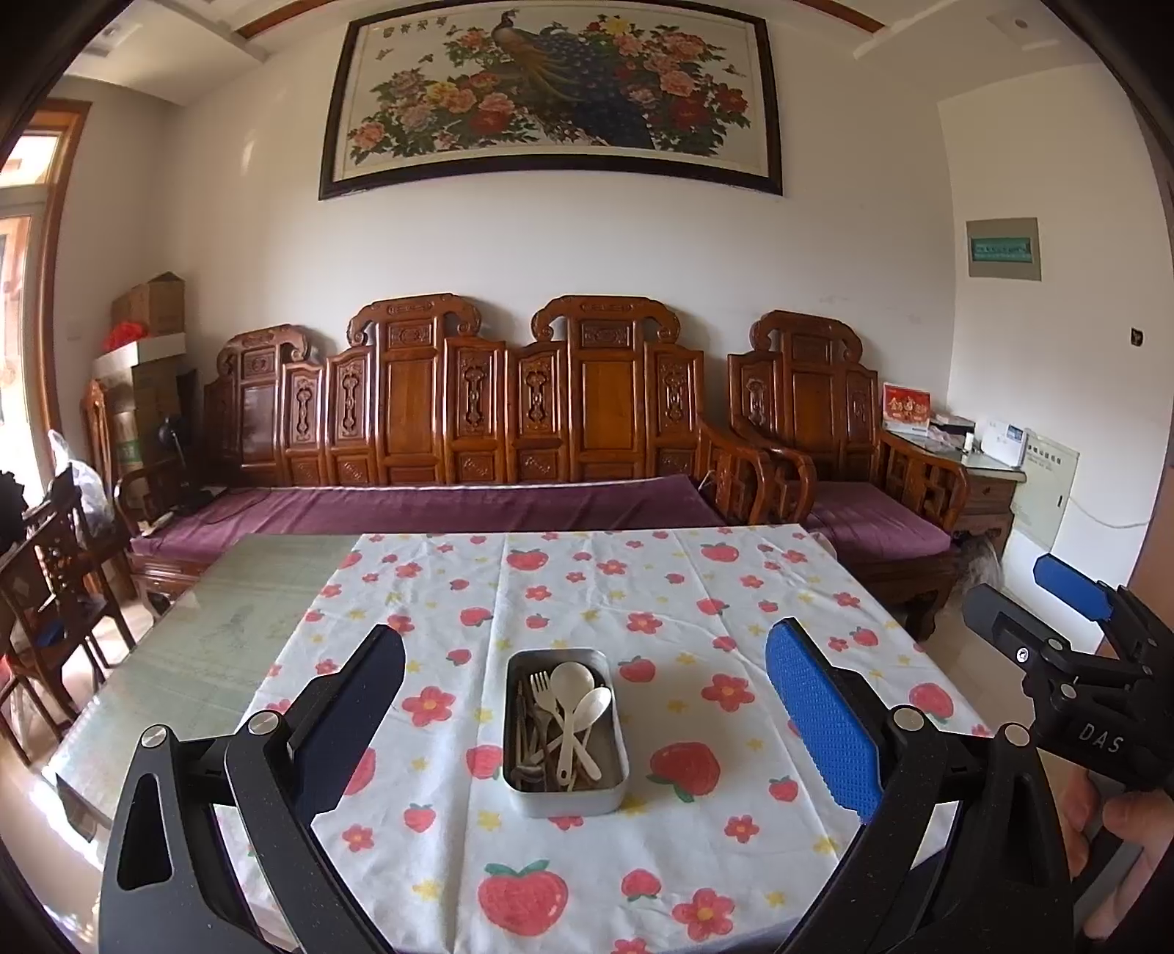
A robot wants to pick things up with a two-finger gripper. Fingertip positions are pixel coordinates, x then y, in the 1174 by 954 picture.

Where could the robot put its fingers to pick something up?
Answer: [[562, 786], [595, 829]]

